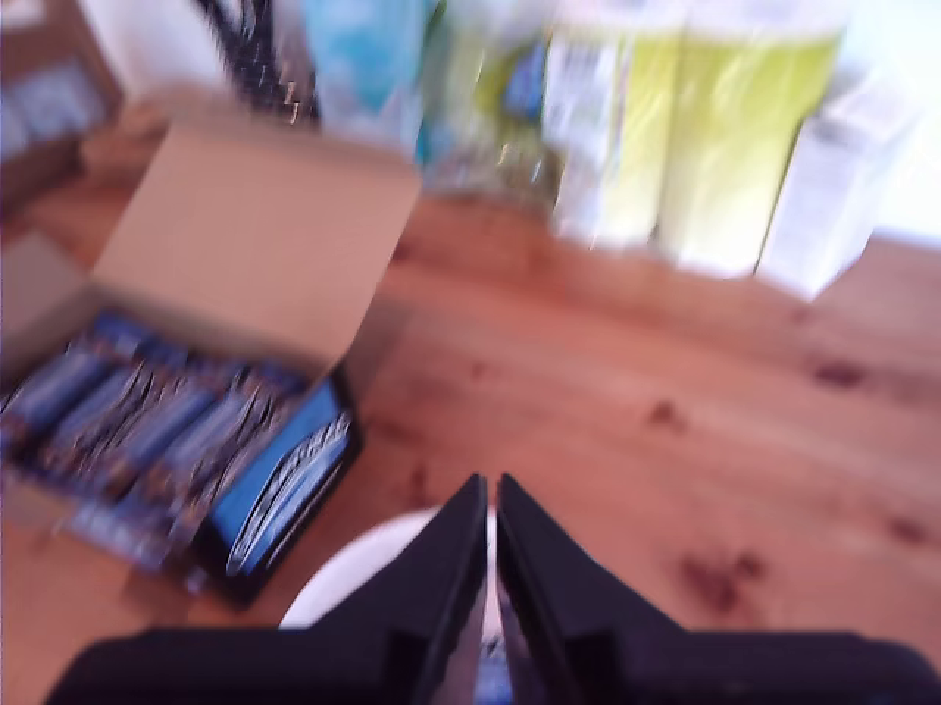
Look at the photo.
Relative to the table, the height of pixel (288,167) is fifteen centimetres.
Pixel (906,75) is fifteen centimetres above the table.
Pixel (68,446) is six centimetres above the table.
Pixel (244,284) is ten centimetres above the table.
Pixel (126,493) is six centimetres above the table.
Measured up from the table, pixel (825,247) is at five centimetres.
